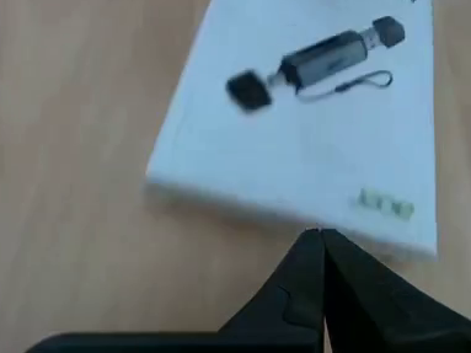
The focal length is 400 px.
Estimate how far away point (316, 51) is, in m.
0.136
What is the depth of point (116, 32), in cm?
13.3
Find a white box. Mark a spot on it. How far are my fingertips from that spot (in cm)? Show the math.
Where the fingertips would meet: pixel (316, 242), depth ~ 11.0 cm
White box: pixel (324, 162), depth ~ 11.9 cm
Ahead = object depth - fingertip depth = 11.9 - 11.0 = 0.9 cm
Right of the fingertips ~ 0.3 cm
Down from the fingertips ~ -2.2 cm
Distance = sqrt(ahead**2 + right**2 + down**2) = sqrt(0.9**2 + 0.3**2 + (-2.2)**2) = 2.4 cm
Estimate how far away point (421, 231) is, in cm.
12.0
